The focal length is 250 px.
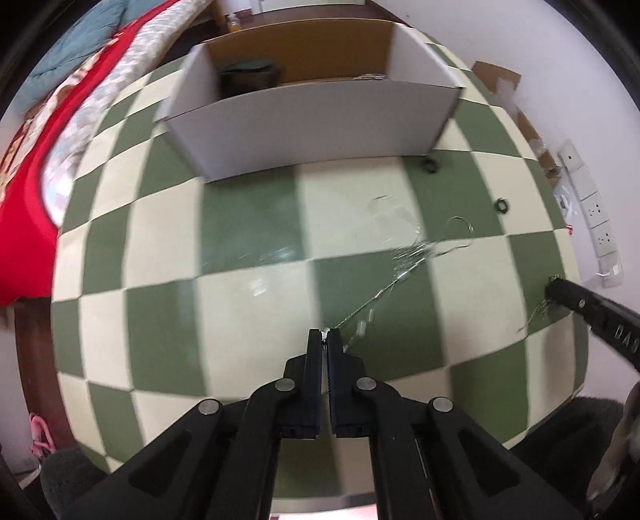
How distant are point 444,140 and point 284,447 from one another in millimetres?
265

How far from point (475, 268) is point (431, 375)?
7.9 cm

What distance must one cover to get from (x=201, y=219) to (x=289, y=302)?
9.0 centimetres

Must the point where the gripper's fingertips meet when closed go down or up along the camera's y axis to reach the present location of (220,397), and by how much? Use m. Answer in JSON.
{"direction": "down", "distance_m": 0.046}

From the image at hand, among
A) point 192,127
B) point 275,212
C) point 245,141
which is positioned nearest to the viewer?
point 192,127

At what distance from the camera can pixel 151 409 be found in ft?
0.42

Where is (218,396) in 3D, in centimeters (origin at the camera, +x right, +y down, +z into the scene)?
(-6.6, 8.0, 13.3)

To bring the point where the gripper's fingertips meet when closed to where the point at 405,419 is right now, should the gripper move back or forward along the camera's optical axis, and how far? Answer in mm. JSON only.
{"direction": "back", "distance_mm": 71}

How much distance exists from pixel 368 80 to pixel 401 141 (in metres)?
0.06

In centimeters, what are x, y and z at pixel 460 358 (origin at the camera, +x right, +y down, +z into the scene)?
(9.0, 5.7, 13.4)

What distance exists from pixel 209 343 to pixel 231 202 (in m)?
0.10

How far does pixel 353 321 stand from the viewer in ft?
0.47

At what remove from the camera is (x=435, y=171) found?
16.4cm

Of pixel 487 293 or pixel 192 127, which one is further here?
pixel 487 293

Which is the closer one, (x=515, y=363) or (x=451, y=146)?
(x=515, y=363)

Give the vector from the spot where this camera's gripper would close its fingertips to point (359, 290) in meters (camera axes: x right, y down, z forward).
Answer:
(0.023, -0.023, 0.016)

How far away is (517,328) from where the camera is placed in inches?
5.35

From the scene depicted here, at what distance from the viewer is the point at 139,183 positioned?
172 millimetres

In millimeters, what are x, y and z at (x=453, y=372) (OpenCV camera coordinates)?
(85, 65, 132)

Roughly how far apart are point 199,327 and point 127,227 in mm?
119

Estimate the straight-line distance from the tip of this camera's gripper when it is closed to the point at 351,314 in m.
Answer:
0.02

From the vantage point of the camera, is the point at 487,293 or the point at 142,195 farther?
the point at 142,195

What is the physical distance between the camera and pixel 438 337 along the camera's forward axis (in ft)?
0.45

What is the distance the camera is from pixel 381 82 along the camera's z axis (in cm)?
10.0

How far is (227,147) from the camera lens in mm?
136

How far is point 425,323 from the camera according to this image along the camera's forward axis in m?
0.14

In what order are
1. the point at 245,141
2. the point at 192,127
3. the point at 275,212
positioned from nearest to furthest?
1. the point at 192,127
2. the point at 245,141
3. the point at 275,212
